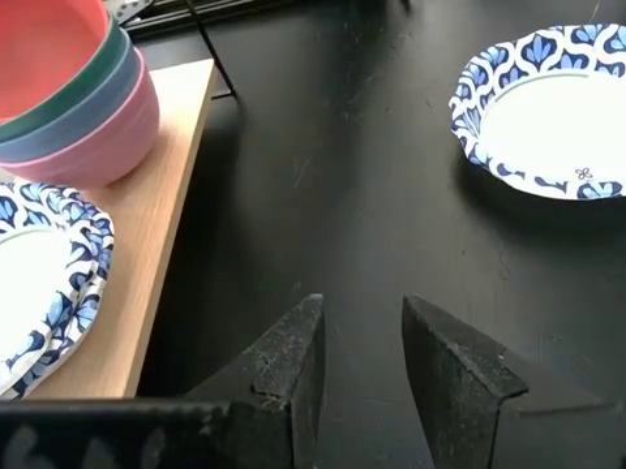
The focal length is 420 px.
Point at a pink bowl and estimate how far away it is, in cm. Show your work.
Position in the image: (97, 160)
Endpoints: (30, 179), (156, 97)
Apparent size = √((156 − 30)² + (179 − 97)²) = 150 px
True size ≈ 11.5 cm
Distance = focal length × true size / apparent size = 420 × 11.5 / 150 = 32.2 cm
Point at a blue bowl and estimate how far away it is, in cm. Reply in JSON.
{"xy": [63, 132], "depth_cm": 29.5}
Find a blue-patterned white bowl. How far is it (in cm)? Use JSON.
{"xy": [587, 104], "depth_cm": 35.4}
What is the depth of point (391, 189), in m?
0.363
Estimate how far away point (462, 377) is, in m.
0.069
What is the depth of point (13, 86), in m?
0.348
